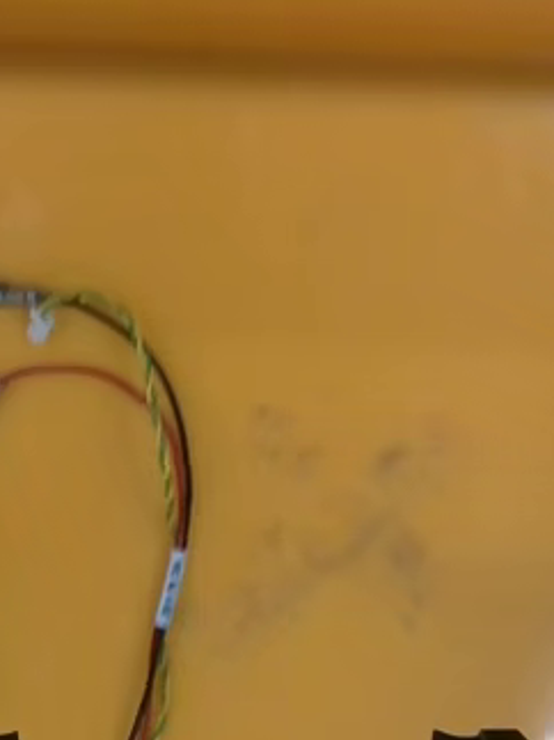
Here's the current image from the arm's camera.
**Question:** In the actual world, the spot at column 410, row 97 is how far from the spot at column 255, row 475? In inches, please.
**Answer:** That's roughly 4.4 inches.

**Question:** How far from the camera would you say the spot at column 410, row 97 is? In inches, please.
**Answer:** The spot at column 410, row 97 sits about 9.3 inches away.

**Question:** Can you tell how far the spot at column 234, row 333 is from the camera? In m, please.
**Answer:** Close to 0.246 meters.

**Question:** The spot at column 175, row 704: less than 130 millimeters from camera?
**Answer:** No

